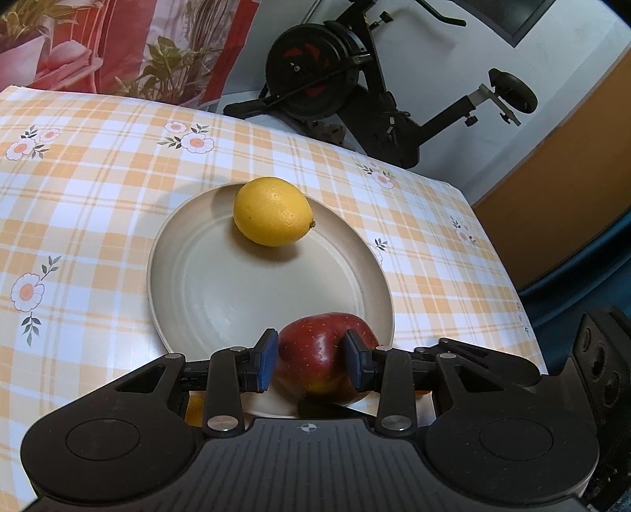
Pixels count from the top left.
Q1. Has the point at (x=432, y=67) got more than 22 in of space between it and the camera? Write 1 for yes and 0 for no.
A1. 1

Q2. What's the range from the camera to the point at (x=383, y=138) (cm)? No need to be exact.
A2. 107 cm

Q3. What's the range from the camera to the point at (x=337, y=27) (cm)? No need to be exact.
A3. 90 cm

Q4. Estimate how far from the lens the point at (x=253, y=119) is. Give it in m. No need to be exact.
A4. 1.24 m

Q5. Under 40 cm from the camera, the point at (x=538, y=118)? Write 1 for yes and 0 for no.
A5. 0

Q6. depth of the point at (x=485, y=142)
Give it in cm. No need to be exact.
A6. 108 cm

